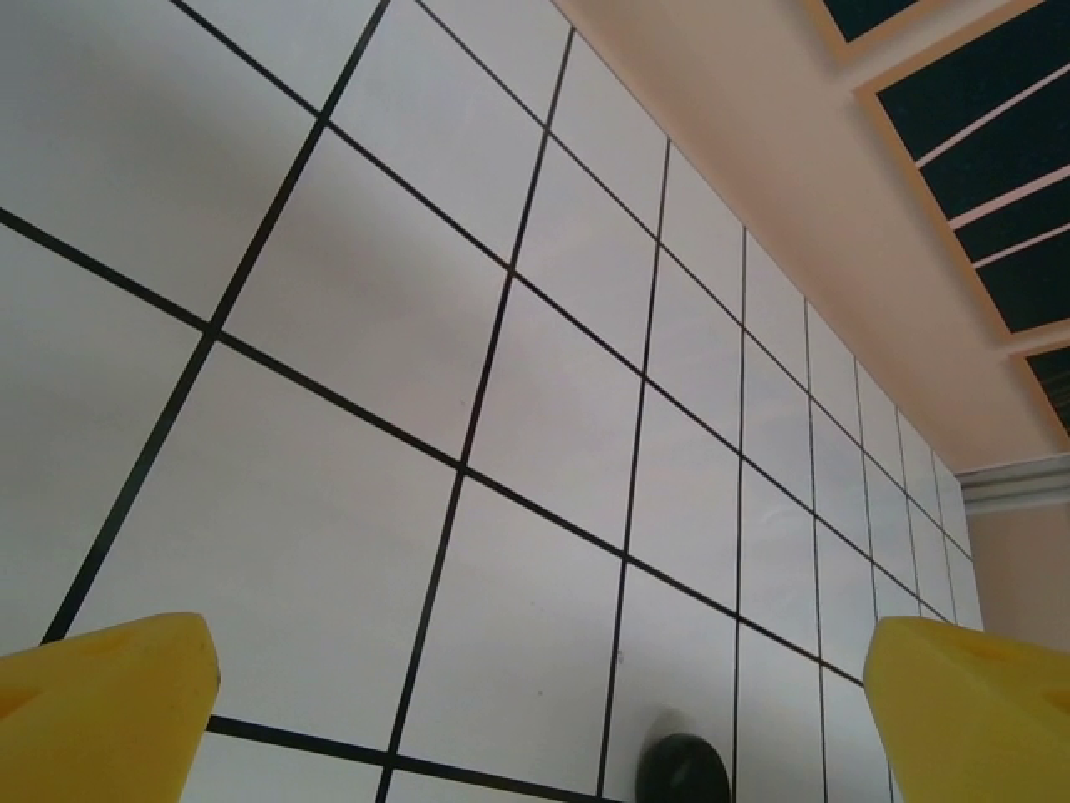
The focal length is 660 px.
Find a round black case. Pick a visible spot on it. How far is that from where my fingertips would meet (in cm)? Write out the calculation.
Where the fingertips would meet: pixel (541, 646), depth ≈ 9.4 cm
Round black case: pixel (682, 768), depth ≈ 26.9 cm
Forward = object depth − fingertip depth = 26.9 − 9.4 = 17.5 cm
Right of the fingertips ≈ 6.1 cm
Down from the fingertips ≈ 11.5 cm
Straight-line distance = √(forward² + right² + down²) = √(17.5² + 6.1² + 11.5²) = 21.8 cm
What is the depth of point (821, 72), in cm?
43.3
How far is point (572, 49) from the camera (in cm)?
39.3
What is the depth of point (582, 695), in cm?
26.5
